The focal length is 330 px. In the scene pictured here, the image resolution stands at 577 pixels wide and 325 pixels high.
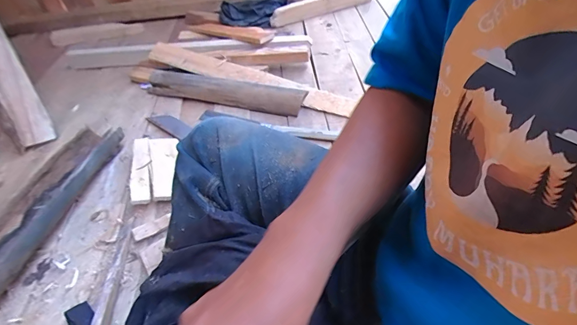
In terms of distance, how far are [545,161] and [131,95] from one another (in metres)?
0.98

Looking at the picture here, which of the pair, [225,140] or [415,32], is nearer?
[415,32]

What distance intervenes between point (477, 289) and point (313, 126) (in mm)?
593

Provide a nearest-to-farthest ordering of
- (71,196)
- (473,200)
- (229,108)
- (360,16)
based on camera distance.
1. (473,200)
2. (71,196)
3. (229,108)
4. (360,16)

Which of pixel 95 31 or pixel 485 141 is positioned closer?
pixel 485 141

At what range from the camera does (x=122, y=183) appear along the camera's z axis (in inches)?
26.54

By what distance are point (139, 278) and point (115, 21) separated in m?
1.13

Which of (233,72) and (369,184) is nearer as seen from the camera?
(369,184)

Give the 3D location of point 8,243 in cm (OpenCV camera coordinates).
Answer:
(-46.5, 13.4, 54.6)

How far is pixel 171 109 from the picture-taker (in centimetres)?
85.4

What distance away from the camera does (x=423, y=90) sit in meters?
0.27

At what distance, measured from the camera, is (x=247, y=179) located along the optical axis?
398mm

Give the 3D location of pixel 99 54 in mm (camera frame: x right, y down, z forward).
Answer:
(-613, -350, 1071)

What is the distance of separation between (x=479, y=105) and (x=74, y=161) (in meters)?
0.75

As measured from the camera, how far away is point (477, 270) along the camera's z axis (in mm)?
198

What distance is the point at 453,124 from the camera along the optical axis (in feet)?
0.71

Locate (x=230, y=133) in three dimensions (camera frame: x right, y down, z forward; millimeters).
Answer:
(-76, -38, 435)

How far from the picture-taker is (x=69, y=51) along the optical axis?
1.14m

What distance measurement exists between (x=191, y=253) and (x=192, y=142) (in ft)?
0.48

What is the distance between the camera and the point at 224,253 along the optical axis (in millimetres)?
352

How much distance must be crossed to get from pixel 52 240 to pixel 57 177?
0.13m

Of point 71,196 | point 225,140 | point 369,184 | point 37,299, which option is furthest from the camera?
point 71,196

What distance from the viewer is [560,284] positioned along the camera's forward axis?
0.15m
